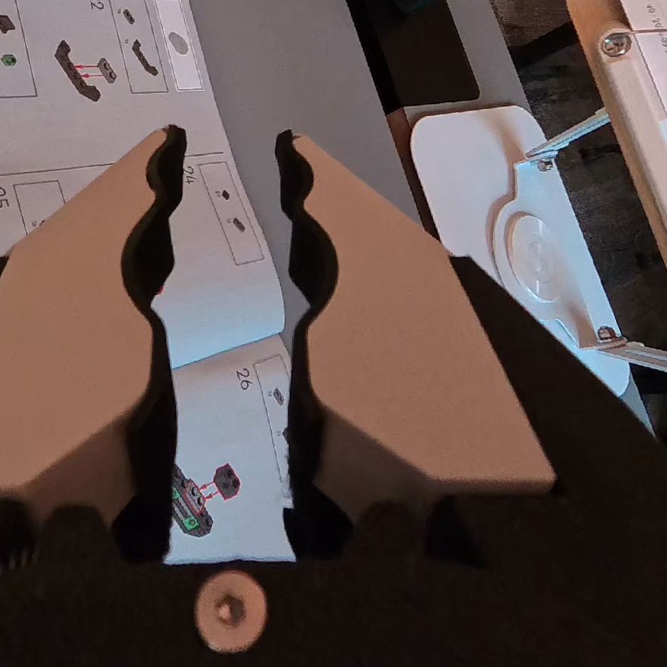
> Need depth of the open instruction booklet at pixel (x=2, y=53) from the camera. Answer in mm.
227 mm
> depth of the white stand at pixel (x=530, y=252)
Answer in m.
0.450 m
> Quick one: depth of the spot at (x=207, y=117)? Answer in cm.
29.5 cm
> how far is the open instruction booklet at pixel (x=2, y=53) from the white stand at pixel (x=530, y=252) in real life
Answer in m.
0.359 m
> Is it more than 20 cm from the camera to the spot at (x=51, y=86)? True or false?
True
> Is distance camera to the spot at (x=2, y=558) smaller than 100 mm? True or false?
True
